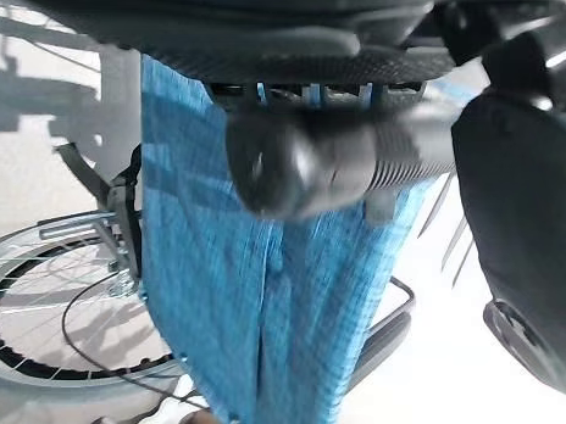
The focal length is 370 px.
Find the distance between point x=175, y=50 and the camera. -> 61 mm
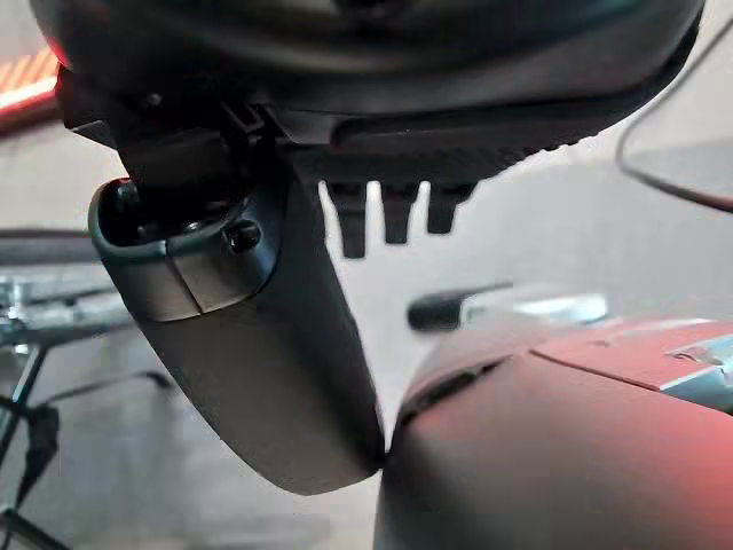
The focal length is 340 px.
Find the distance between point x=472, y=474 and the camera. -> 87 mm
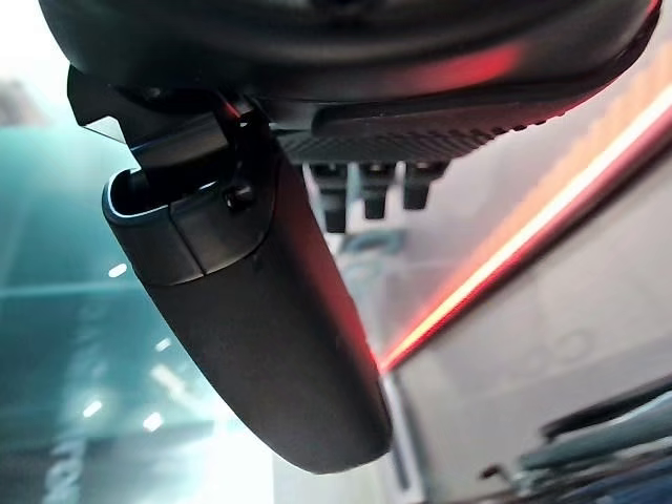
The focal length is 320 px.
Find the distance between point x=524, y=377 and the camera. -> 936 mm
